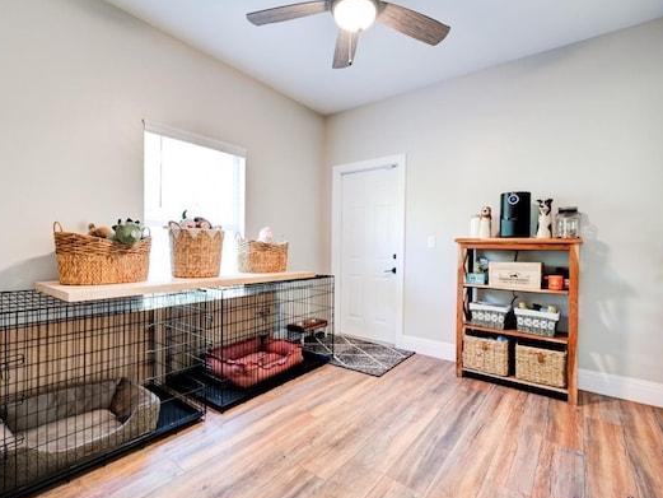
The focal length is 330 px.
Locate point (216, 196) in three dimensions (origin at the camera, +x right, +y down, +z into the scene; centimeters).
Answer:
(-105, -48, 307)

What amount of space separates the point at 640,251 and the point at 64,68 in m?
4.05

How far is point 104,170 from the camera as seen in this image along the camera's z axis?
7.60ft

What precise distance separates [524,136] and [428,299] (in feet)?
5.58

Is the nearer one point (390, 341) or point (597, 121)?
point (597, 121)

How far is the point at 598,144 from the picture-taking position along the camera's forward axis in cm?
252

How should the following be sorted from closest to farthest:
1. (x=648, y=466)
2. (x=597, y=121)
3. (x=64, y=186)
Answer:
(x=648, y=466), (x=64, y=186), (x=597, y=121)

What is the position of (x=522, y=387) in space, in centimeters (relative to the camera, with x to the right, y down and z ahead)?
(148, 107, 257)

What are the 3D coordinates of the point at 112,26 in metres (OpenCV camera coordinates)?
(-1.50, -1.53, 2.31)

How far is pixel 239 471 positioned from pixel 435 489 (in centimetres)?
93

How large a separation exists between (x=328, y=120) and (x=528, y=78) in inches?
85.4

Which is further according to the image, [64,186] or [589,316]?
[589,316]

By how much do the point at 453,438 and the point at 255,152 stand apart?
9.48 feet

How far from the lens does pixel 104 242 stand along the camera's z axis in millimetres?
1841

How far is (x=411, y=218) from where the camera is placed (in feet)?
11.4

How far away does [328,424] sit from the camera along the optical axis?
2.07m

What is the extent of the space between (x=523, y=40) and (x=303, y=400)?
3185mm

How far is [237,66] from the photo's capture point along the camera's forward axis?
306cm

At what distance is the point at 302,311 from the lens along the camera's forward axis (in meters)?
3.76

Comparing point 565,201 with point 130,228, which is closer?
point 130,228

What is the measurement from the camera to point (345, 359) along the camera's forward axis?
320 centimetres

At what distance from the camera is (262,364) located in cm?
265

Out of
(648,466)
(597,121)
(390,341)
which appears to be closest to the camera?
(648,466)
